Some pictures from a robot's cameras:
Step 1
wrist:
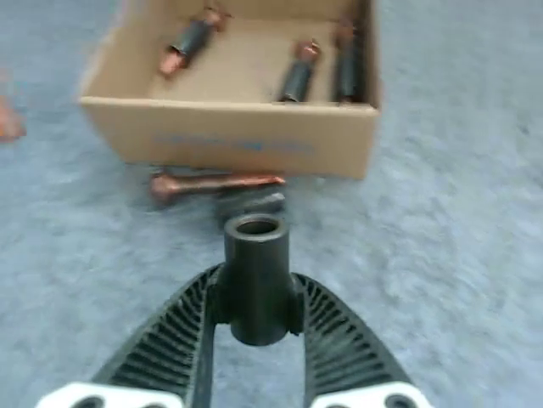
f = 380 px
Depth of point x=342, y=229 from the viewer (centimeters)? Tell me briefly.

The depth is 20.6 cm.

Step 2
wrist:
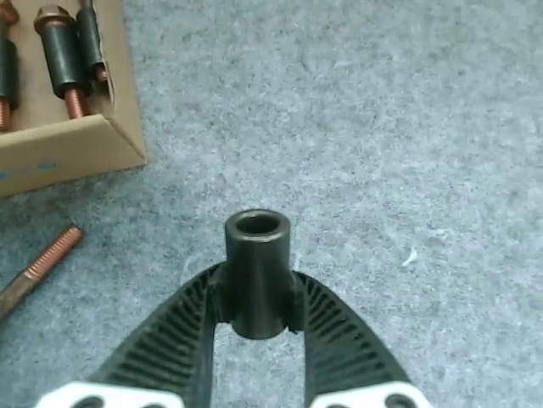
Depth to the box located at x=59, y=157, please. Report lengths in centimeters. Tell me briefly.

16.8 cm, roughly.

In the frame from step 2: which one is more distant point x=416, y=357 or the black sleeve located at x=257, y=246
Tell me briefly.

Point x=416, y=357 is deeper.

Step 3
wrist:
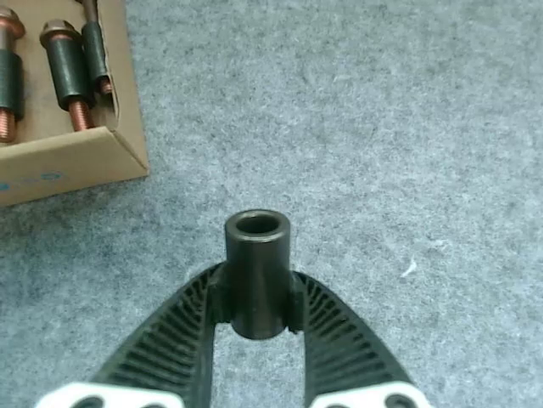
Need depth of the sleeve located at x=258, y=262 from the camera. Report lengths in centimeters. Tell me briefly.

The camera is 10.4 cm from the sleeve located at x=258, y=262.

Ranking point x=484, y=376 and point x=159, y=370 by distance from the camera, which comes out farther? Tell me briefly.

I think point x=484, y=376.

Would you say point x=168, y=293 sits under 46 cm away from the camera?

yes

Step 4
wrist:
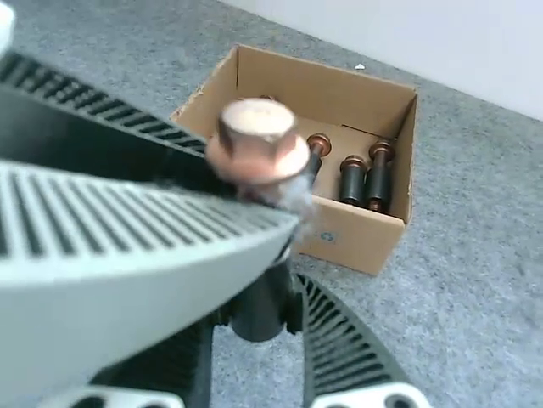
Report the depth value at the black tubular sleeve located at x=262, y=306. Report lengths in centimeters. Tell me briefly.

Somewhere near 10.5 cm.

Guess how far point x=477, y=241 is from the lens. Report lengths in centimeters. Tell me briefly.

Somewhere near 27.3 cm.

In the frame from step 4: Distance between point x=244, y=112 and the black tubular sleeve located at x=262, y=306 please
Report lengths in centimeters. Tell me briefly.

It comes to 5.5 cm.

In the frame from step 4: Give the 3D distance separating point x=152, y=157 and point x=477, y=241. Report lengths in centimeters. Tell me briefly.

25.6 cm or so.

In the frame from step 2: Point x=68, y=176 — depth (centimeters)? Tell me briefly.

Estimated at 19.1 cm.

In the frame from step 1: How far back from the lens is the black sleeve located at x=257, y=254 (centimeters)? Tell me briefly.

The camera is 10.1 cm from the black sleeve located at x=257, y=254.

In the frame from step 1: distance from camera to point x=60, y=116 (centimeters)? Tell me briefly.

That's 26.7 cm.

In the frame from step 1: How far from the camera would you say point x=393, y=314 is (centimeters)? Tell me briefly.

It's 18.0 cm away.

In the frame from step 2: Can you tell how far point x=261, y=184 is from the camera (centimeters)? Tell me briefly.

Its depth is about 20.0 cm.

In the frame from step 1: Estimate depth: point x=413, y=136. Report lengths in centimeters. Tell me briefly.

That's 23.7 cm.

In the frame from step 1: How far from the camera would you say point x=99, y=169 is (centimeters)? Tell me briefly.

About 24.0 cm from the camera.

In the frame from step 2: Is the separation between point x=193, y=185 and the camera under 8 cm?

no

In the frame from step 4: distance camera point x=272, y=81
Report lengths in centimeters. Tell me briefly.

It's roughly 32.8 cm from the lens.

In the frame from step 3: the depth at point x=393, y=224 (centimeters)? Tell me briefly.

Maybe 20.2 cm.

